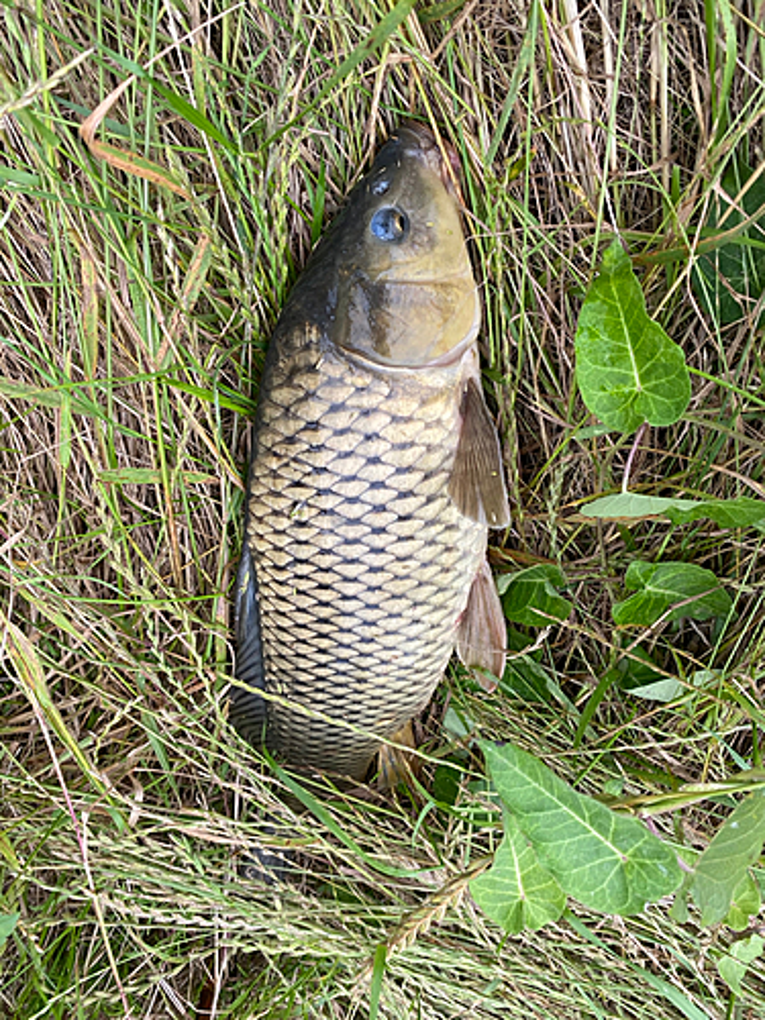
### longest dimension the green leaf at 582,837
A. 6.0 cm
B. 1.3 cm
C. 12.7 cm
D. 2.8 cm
C

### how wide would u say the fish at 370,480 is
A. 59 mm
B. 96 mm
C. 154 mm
C

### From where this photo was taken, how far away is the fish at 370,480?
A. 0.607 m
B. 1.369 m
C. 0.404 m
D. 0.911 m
A

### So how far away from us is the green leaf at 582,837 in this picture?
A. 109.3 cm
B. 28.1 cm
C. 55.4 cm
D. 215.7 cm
C

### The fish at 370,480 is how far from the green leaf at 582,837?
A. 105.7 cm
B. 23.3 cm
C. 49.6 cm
B

